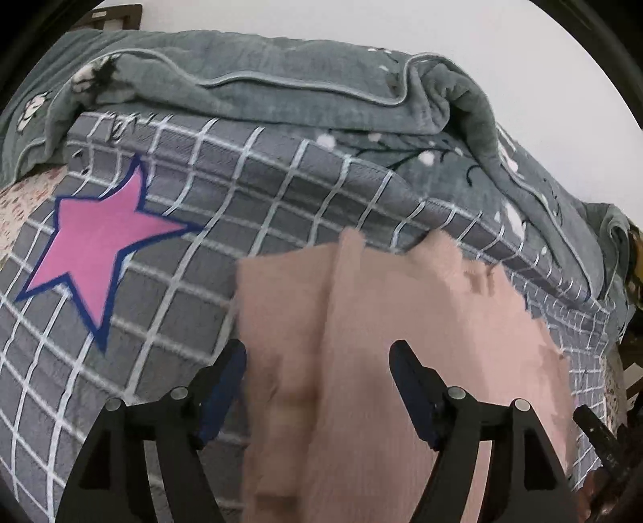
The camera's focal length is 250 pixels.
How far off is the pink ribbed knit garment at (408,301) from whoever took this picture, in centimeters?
about 17.5 cm
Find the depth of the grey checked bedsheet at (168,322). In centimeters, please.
about 12.6 cm
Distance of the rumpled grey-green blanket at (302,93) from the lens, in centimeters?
about 19.5 cm
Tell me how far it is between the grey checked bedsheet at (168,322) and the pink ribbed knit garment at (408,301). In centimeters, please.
about 16.3 cm
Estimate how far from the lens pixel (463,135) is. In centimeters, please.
about 23.4 cm
